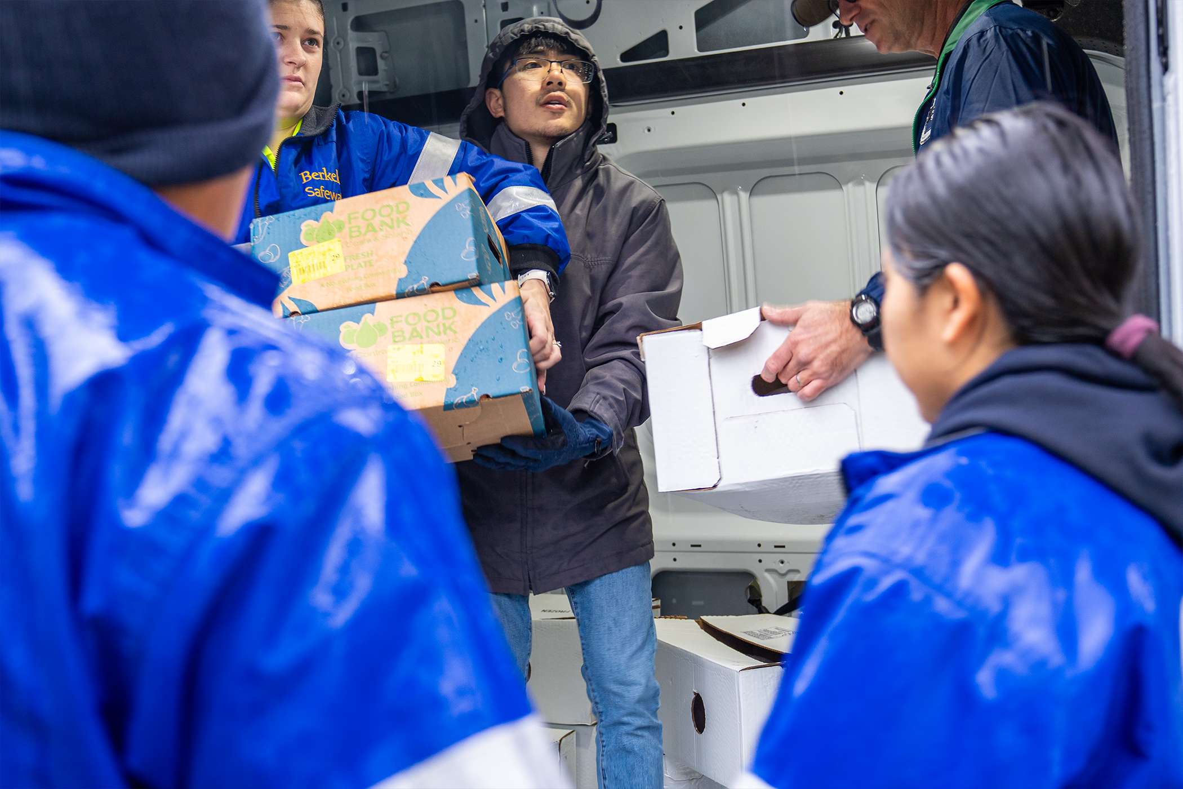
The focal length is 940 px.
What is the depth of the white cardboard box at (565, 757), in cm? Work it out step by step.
Edge pixels: (548, 727), (575, 786)
True span ~ 18.7 cm
Span in pixels = sqrt((575 - 548)**2 + (786 - 727)**2) = 65 px
Depth = focal length * true span / span in pixels = 940 * 18.7 / 65 = 270.4 cm
